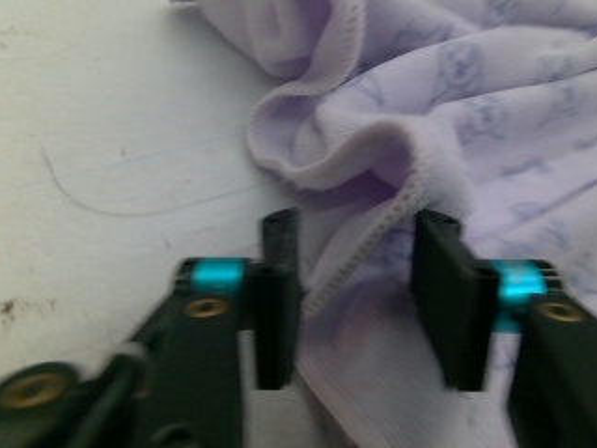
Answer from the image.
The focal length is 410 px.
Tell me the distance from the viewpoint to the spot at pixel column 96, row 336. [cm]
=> around 10.8 centimeters
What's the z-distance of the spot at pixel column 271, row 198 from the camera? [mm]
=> around 142 millimeters
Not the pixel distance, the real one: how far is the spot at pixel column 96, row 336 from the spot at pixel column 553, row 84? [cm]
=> around 19.6 centimeters
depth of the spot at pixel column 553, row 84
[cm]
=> around 16.9 centimeters
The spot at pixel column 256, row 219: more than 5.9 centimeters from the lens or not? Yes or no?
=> yes
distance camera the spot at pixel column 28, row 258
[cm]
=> around 11.6 centimeters
